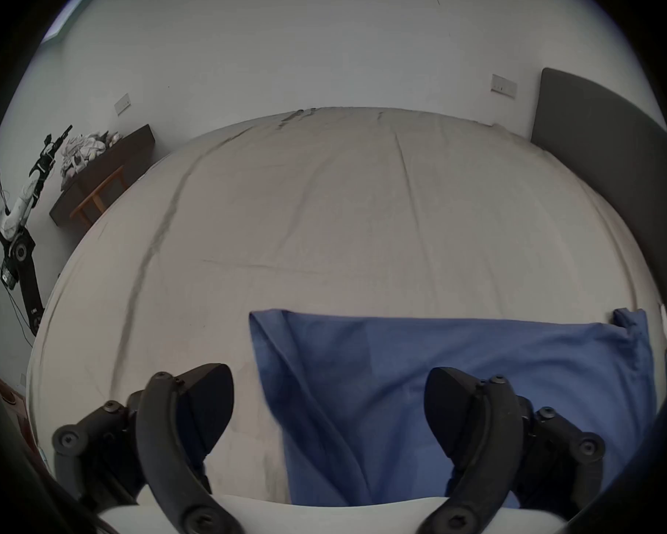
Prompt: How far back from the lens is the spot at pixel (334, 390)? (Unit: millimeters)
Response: 130 millimeters

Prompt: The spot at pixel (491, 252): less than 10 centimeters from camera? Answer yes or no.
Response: No

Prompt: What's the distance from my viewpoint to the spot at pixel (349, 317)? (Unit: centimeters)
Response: 16.6 centimeters

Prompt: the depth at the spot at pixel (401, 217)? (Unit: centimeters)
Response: 24.4 centimeters

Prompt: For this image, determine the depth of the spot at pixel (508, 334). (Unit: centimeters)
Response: 13.4 centimeters

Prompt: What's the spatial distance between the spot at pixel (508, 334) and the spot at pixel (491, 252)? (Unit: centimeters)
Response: 10.3 centimeters

